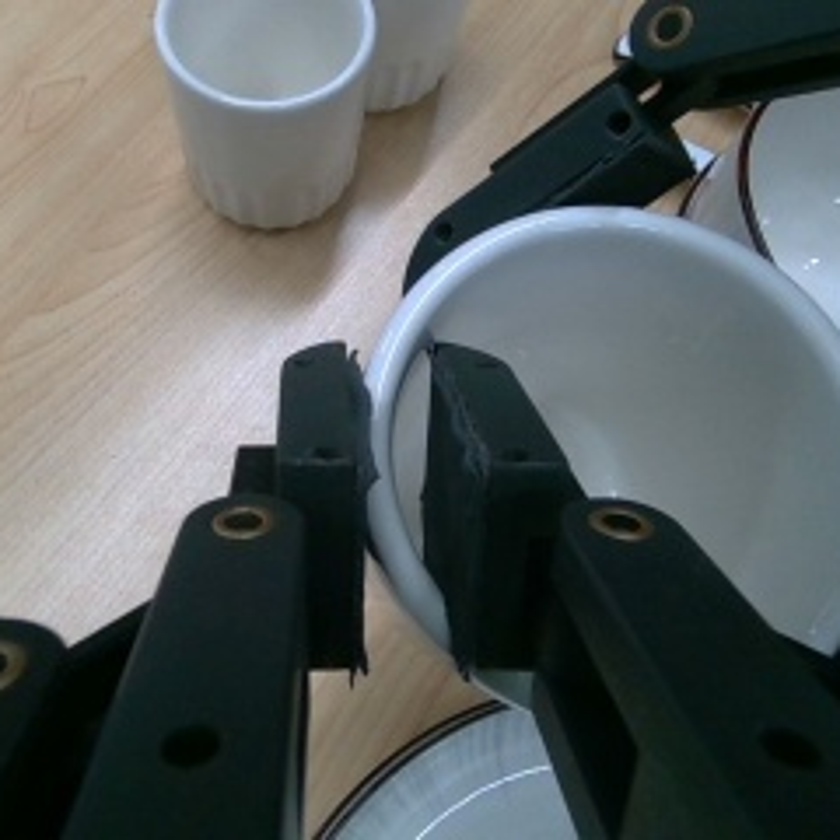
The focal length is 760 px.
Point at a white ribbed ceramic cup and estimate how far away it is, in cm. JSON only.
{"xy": [264, 57], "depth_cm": 25.3}
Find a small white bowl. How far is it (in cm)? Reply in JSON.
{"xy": [680, 358], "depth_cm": 10.2}
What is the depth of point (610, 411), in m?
0.122
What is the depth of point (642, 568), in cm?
6.5
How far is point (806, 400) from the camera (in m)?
0.088
